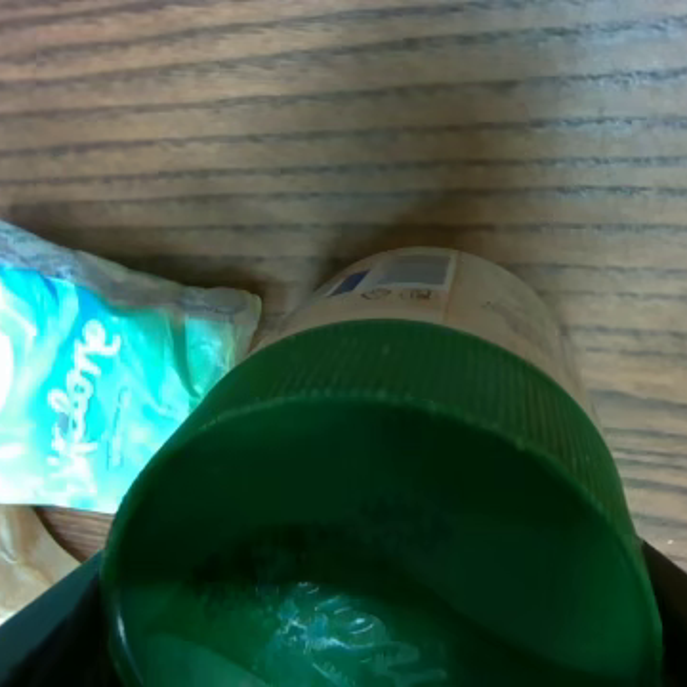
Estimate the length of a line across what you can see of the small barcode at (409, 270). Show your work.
Actual size ≈ 1.2 cm
Edges: (384, 270), (447, 270)
Size in pixels = 447 - 384 = 63 px
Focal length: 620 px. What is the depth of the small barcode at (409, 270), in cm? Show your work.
Distance = focal length · actual size / size in pixels = 620 · 1.2 / 63 = 11.8 cm
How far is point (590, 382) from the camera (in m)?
0.145
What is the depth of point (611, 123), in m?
0.127
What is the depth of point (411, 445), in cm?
6.3
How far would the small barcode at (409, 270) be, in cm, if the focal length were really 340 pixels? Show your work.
Distance = focal length · actual size / size in pixels = 340 · 1.2 / 63 = 6.5 cm
